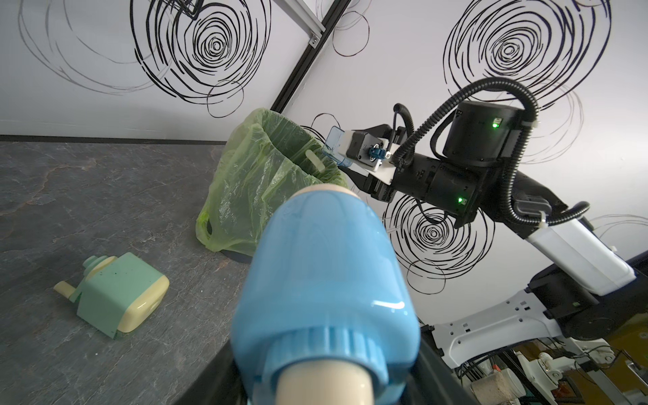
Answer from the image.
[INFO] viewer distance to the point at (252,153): 0.333 meters
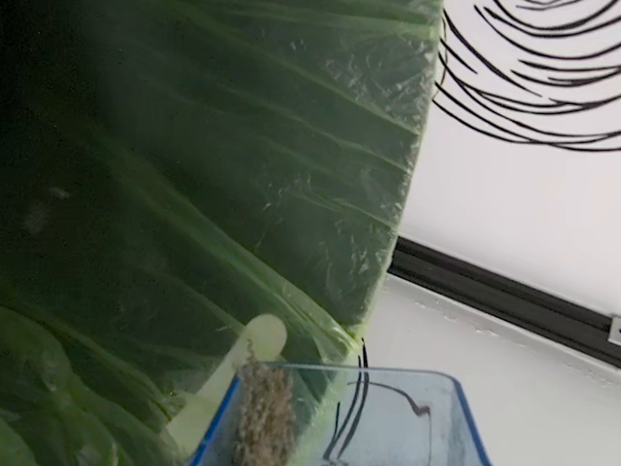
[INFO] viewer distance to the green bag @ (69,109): 0.264 meters
